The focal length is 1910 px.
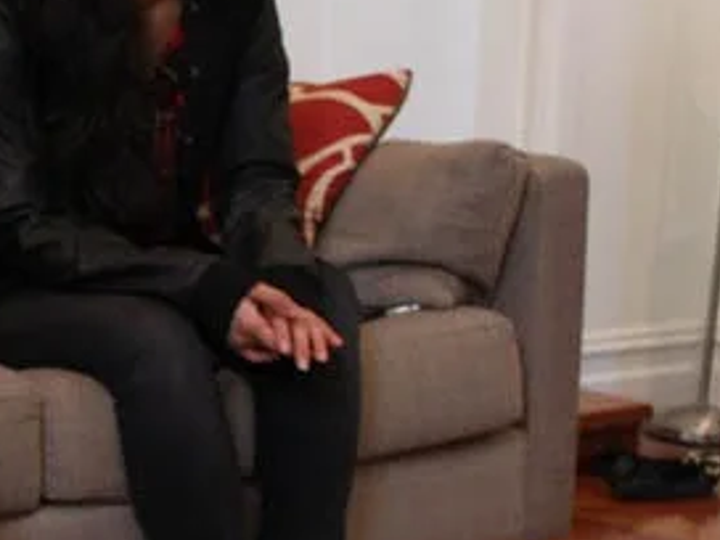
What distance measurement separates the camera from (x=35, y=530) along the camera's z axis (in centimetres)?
193

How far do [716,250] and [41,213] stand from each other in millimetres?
2116

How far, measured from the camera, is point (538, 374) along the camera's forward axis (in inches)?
96.4

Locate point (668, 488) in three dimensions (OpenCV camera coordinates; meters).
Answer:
(0.52, 0.37, 3.30)

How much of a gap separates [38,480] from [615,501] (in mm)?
1570

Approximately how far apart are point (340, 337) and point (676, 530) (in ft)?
3.91

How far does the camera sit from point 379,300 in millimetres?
2385

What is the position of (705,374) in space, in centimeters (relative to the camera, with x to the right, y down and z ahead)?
(68, 21, 385)

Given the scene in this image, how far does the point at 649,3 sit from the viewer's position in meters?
3.92

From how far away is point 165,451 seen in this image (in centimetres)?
193

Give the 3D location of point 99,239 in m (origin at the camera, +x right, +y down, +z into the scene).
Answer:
(-0.28, -0.03, 2.06)

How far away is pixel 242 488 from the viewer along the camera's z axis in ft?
6.57

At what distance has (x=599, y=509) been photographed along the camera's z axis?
322 cm

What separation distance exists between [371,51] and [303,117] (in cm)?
119

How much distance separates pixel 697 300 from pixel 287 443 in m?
2.23

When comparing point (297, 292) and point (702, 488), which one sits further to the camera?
point (702, 488)

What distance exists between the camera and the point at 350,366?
6.89 feet

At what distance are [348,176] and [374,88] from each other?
0.49ft

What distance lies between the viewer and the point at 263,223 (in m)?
2.20
